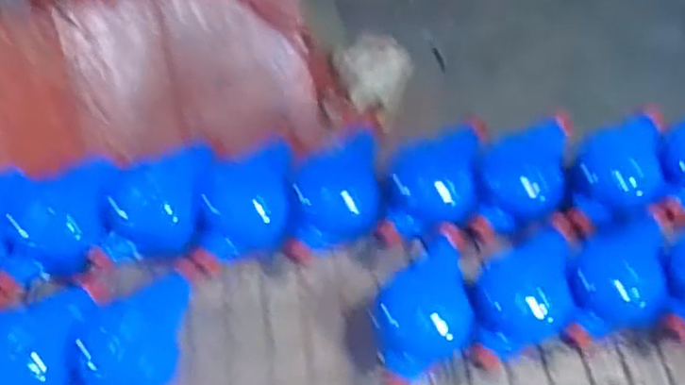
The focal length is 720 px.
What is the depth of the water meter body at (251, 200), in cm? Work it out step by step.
Opposite edges: (286, 144), (208, 253)
Real span ~ 12.6 cm
Span in the image = sqrt((286 - 208)**2 + (253 - 144)**2) = 134 px
Distance from the camera = focal length * real span / span in the image = 720 * 12.6 / 134 = 67.7 cm
